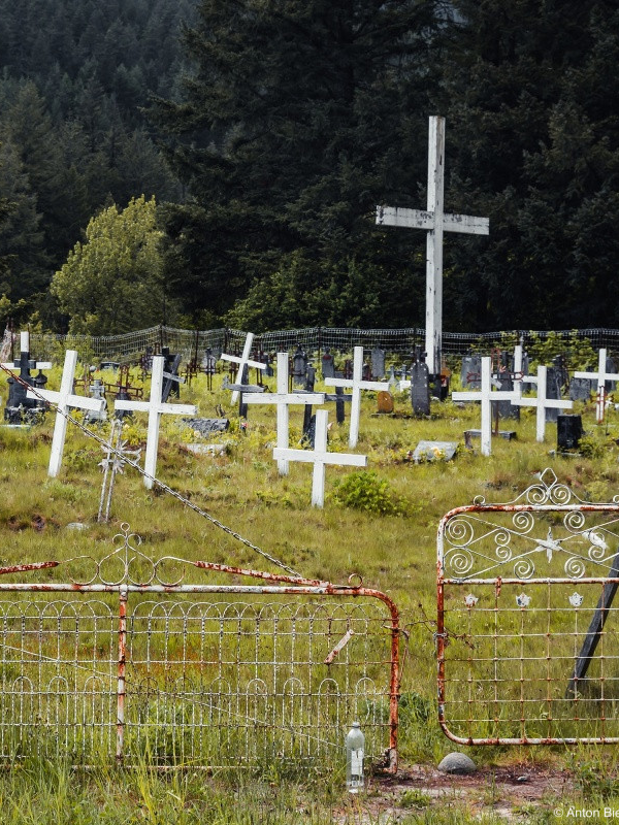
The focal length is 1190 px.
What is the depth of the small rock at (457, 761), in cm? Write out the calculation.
Edge pixels: (438, 765), (476, 768)
Physical span ≈ 23.9 cm
Apparent span = √((476 - 438)² + (768 - 765)²) = 38 px
Depth = focal length × physical span / apparent span = 1190 × 23.9 / 38 = 748.4 cm
